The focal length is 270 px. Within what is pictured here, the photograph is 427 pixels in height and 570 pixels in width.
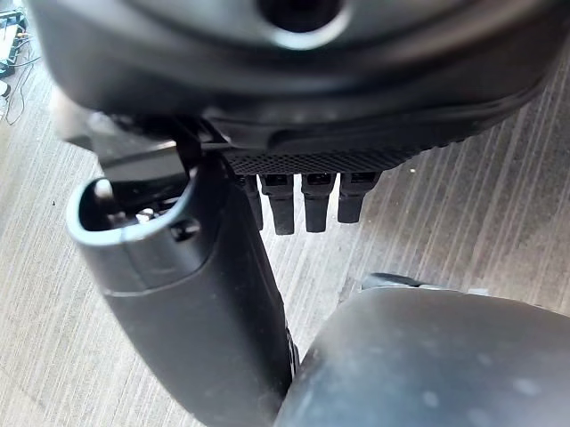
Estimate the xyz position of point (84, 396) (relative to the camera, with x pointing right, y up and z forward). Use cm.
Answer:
(-62.3, -54.1, 82.5)

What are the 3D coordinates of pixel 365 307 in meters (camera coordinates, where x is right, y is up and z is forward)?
(0.029, -0.031, 0.097)

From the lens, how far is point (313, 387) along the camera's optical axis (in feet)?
0.228

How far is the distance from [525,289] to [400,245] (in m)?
0.226

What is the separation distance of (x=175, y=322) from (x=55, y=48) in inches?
2.19

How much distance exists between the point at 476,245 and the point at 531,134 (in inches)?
9.52

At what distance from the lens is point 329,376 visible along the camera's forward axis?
0.229 feet

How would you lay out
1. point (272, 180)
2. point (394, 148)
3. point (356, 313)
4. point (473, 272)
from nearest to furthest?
point (394, 148) → point (356, 313) → point (272, 180) → point (473, 272)

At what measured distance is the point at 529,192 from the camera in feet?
1.697

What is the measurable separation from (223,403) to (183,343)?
2.4 centimetres

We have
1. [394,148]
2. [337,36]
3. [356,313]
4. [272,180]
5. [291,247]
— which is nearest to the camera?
[337,36]

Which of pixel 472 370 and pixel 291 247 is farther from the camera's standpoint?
pixel 291 247

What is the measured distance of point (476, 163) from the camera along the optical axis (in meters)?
0.549

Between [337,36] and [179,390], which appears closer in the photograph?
[337,36]

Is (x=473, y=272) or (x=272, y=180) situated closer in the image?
(x=272, y=180)

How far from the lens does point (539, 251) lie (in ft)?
1.644

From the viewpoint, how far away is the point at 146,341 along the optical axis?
0.213 feet

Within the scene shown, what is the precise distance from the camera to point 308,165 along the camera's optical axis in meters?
0.087

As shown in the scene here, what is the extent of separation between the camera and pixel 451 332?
0.077m

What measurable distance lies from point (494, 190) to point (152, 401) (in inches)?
38.32

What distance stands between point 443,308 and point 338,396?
0.158 feet

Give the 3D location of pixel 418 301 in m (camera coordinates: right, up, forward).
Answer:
(0.046, -0.027, 0.094)

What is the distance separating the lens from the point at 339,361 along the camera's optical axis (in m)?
0.074
